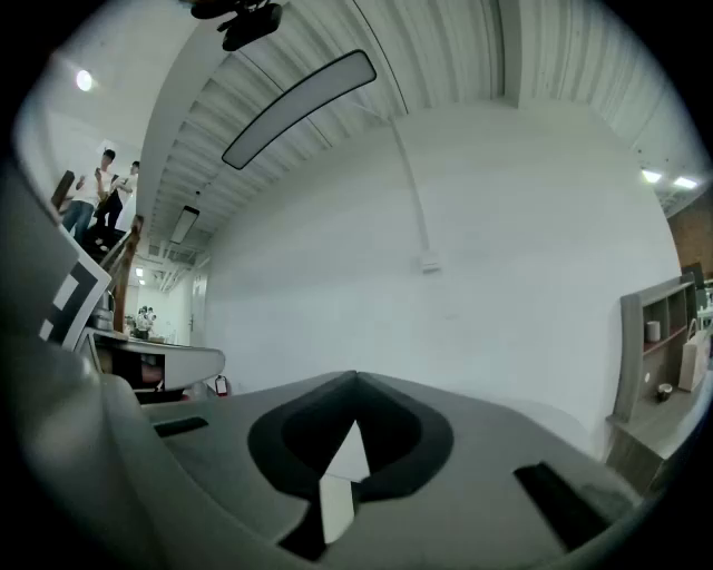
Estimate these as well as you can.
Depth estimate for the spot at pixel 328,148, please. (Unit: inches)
It's about 51 in away.
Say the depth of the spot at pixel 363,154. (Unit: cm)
The camera is 107 cm from the spot at pixel 363,154.
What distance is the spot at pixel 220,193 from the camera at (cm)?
Around 156 cm.
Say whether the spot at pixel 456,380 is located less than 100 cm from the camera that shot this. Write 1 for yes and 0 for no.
1
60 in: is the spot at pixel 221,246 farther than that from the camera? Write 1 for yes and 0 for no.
1
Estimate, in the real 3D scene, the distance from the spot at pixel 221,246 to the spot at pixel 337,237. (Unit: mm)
roughly 2115 mm
